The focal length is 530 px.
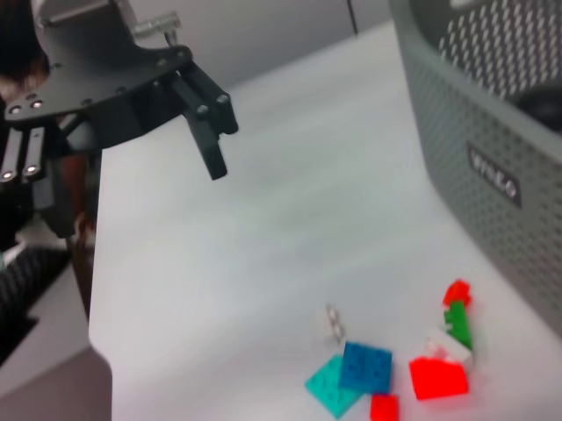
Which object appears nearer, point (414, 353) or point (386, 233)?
point (414, 353)

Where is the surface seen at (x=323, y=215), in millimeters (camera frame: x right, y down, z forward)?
(34, 2, 491)

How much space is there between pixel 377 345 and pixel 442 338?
46mm

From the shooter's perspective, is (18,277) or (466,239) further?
(18,277)

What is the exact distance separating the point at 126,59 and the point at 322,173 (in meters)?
0.27

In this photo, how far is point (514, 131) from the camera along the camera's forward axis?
25.3 cm

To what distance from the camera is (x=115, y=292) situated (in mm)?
508

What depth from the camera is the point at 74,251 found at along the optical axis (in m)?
0.98

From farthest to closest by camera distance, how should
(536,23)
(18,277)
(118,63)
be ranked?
(18,277) → (536,23) → (118,63)

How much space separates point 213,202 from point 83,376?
39.2cm

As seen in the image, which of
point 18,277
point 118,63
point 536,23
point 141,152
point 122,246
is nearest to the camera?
point 118,63

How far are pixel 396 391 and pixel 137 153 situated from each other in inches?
19.23

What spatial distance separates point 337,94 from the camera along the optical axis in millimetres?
653

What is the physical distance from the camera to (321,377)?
355 mm

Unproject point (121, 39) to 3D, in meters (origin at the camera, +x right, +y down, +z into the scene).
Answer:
(-0.097, -0.102, 0.315)

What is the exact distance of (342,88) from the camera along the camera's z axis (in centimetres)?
66.1

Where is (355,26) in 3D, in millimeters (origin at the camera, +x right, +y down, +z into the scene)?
(111, -302, 863)

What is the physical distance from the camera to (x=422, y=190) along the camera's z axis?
18.58 inches

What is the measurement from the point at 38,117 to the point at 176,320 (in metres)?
0.22

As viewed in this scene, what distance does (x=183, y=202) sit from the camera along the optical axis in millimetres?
585

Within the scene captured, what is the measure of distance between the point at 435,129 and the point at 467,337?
147mm

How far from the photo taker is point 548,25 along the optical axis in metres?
0.46
